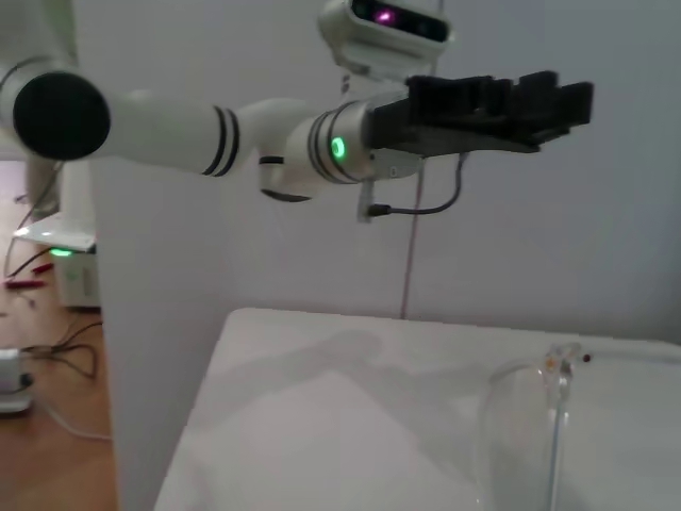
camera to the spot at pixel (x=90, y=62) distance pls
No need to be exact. 65 cm
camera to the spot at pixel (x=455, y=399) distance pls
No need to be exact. 68 cm
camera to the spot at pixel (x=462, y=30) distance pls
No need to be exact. 68 cm
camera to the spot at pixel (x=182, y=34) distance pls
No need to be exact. 65 cm
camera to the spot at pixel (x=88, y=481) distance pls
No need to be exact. 127 cm
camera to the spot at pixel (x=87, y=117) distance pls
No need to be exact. 40 cm
